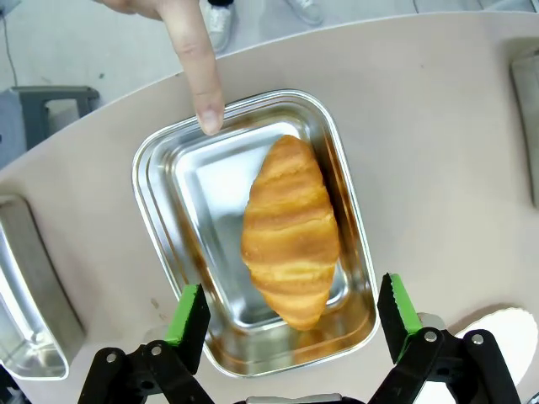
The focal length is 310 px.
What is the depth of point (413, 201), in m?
0.238
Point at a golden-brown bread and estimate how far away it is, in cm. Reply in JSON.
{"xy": [290, 231], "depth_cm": 19.3}
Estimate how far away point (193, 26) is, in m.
0.130
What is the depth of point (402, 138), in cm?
22.7
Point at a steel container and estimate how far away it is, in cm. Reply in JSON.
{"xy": [168, 168], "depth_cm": 21.3}
